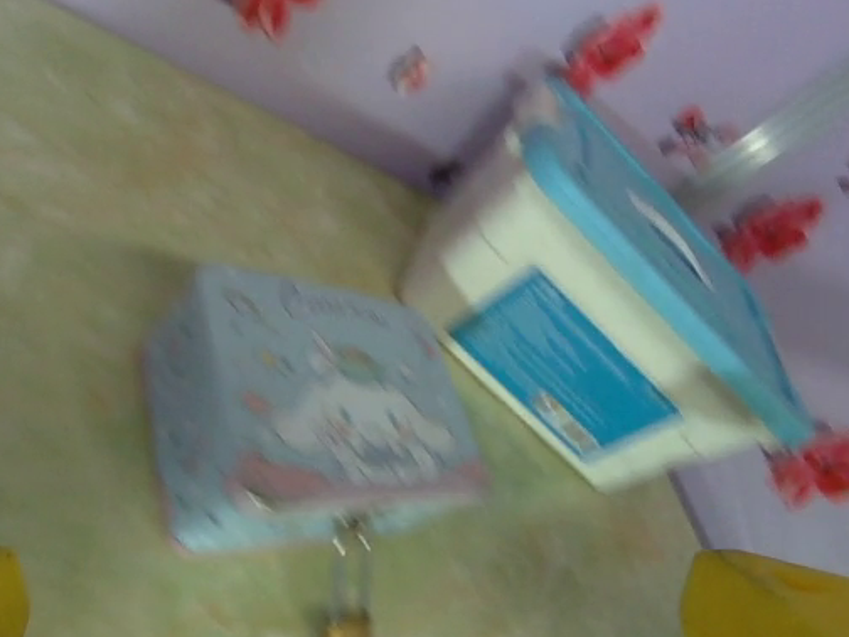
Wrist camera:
<question>How far must the jaws travel forward to reach the level of the padlock? No need to be exact.</question>
<answer>roughly 6 inches</answer>
<question>Sideways and up-down adjustment to point the claw at the padlock? No need to be exact.</question>
<answer>0 inches left; 9 inches down</answer>
